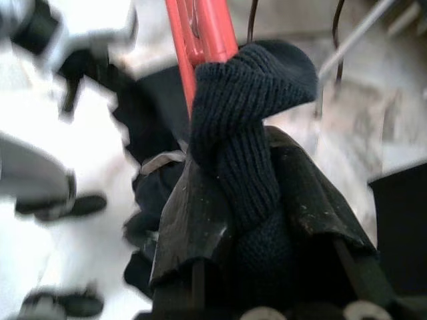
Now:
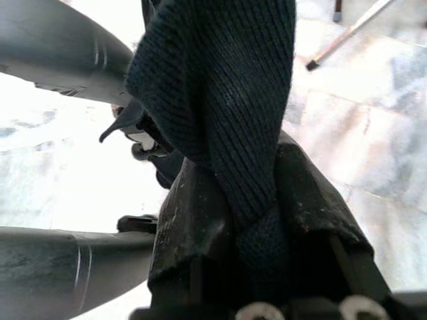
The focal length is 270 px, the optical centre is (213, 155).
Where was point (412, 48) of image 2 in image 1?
[305, 131]
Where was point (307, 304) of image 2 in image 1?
on the gripper
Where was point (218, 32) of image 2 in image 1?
moved
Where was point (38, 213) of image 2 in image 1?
out of view
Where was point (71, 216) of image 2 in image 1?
out of view
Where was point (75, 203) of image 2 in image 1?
out of view
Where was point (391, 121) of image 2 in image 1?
hidden
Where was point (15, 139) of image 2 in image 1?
out of view
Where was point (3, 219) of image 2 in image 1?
out of view
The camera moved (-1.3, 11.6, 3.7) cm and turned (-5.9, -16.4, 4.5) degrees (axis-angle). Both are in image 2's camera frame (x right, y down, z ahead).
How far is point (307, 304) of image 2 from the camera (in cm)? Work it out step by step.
In image 1: it moves with the camera, so can't triangulate
Depth ≈ 6.2 cm
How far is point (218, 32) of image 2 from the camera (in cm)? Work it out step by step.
In image 1: it moved, so can't triangulate
Depth ≈ 5.5 cm
